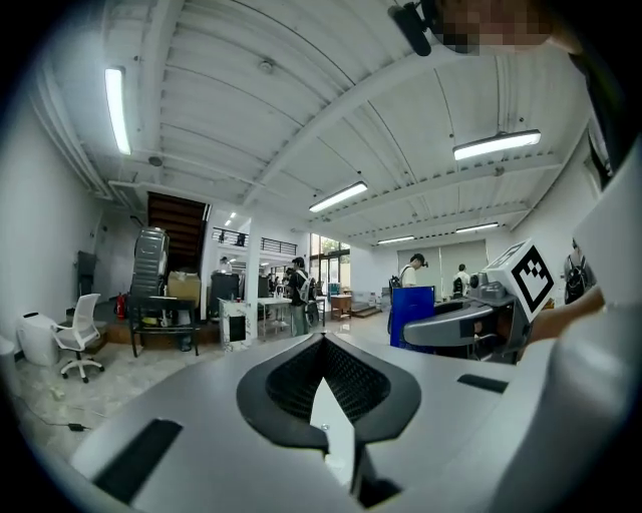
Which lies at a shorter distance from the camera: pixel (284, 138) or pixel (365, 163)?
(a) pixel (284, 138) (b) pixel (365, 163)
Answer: a
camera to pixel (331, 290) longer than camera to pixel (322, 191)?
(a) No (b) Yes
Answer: b
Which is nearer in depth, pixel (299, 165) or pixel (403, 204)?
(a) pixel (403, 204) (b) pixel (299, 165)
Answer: b
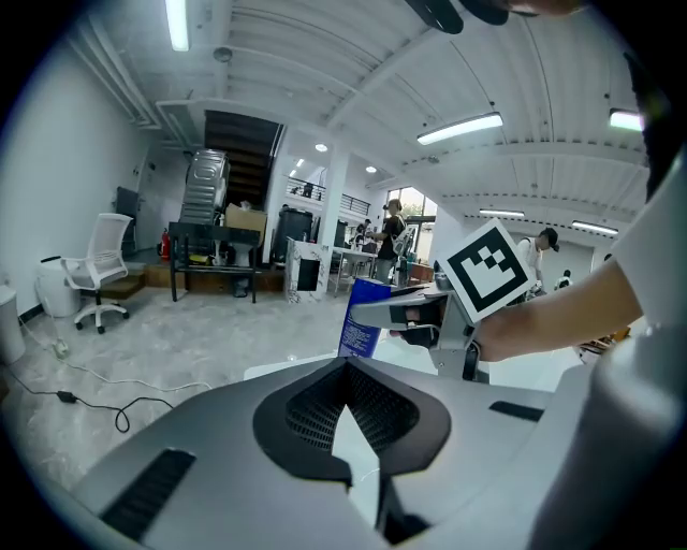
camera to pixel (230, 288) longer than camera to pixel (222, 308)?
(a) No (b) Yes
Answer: b
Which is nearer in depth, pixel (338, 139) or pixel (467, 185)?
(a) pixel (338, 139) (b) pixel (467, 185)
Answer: a
